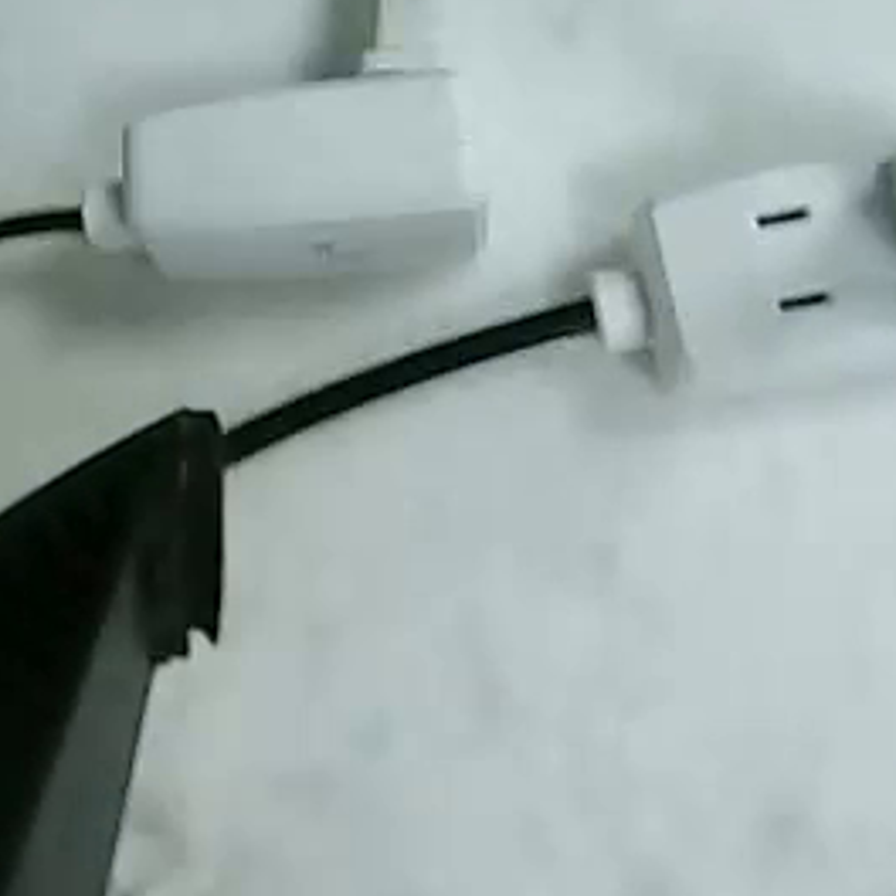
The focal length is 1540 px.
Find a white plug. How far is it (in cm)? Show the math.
Location: (765, 280)
Edge pixels: (788, 167), (822, 385)
Span in the image = √((822 − 788)² + (385 − 167)²) = 221 px
Physical span ≈ 3.0 cm
Depth = focal length × physical span ÷ span in the image = 1540 × 3.0 ÷ 221 = 20.9 cm
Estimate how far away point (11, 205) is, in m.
0.253
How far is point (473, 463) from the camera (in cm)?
22.1
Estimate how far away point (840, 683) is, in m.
0.207
